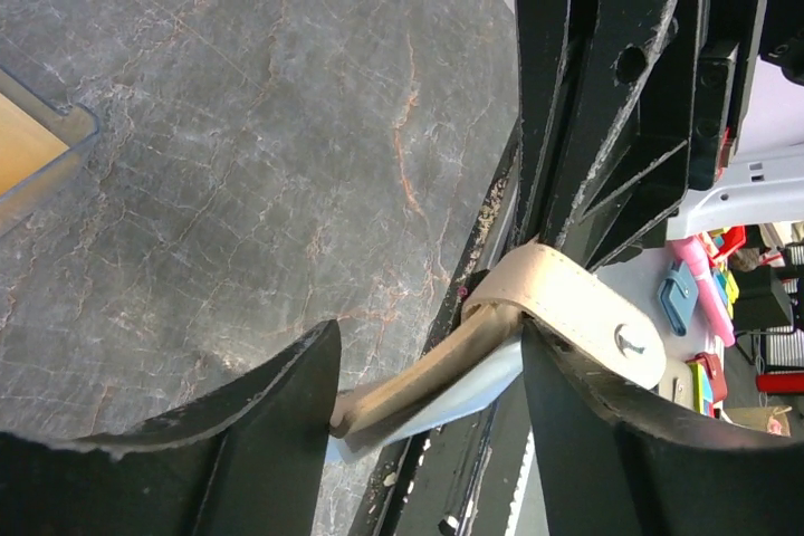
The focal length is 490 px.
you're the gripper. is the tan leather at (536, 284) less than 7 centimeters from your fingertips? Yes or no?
yes

